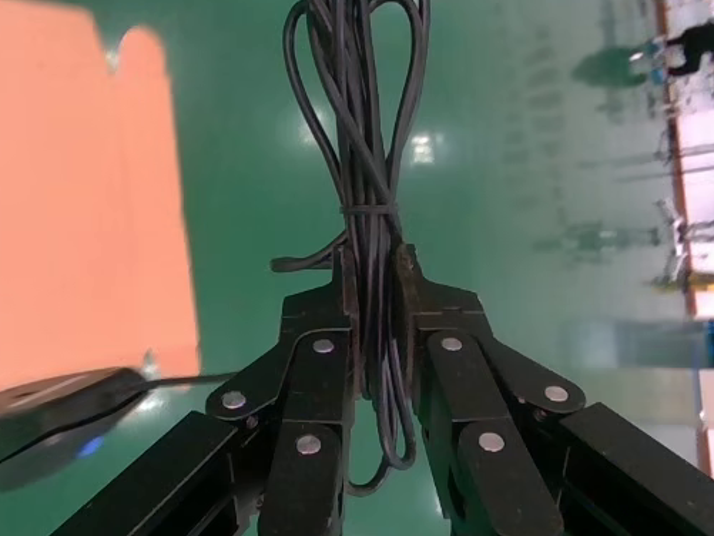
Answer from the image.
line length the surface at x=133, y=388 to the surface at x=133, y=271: 9.4 centimetres
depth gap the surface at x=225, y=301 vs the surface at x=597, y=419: 57.4 centimetres
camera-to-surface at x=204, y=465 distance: 8.7 centimetres
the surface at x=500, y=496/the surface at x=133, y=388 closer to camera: the surface at x=500, y=496
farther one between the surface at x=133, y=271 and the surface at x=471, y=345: the surface at x=133, y=271
